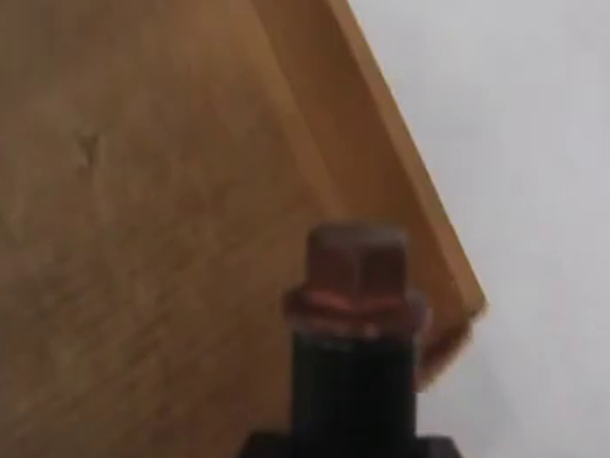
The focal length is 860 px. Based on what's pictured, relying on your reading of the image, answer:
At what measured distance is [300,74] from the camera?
239mm

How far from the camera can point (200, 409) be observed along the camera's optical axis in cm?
21.8

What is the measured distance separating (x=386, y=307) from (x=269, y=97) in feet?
0.493

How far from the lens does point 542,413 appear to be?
0.231m

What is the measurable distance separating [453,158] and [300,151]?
0.044 m

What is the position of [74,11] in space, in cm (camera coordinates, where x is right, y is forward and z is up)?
(-6.3, 24.2, 5.9)

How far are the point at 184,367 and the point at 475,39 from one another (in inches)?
5.12

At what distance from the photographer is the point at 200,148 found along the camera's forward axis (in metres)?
0.238

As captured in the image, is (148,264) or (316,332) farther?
(148,264)

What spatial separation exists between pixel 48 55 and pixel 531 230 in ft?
0.467

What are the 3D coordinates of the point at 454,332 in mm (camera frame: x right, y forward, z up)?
(35, 201, -24)

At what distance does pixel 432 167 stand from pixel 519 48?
51 millimetres

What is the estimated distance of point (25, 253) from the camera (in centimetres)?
22.3

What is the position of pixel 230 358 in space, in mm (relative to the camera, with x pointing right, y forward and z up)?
(-19, 223, -33)

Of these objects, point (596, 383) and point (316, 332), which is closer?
point (316, 332)

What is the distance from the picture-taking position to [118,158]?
233 mm

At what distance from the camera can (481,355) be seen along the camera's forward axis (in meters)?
0.232

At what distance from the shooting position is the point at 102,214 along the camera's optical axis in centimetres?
22.9

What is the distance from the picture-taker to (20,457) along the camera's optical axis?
0.689ft

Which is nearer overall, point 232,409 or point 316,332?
point 316,332
